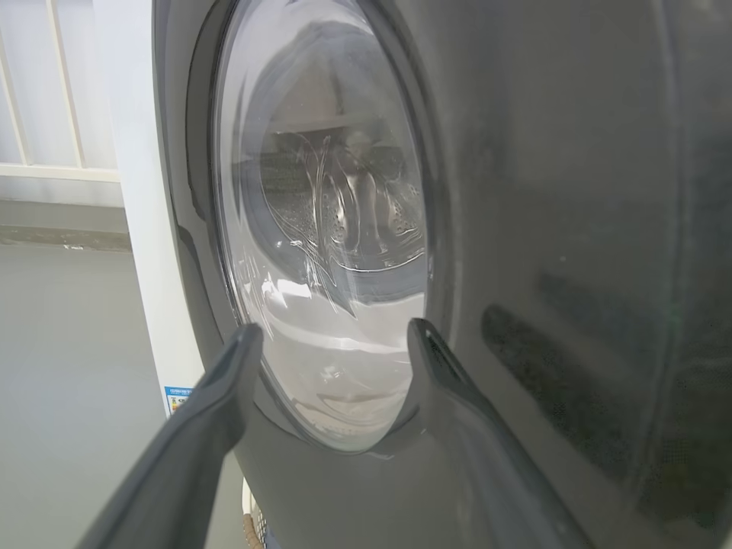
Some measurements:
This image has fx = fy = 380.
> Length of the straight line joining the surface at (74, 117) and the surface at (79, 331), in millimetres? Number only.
627
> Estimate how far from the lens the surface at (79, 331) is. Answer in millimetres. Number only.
782
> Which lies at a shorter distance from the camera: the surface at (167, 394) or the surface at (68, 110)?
surface at (167, 394)
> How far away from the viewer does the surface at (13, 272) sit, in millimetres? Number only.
938
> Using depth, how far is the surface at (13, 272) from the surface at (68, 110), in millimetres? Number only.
469
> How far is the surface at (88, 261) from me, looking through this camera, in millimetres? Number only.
1022
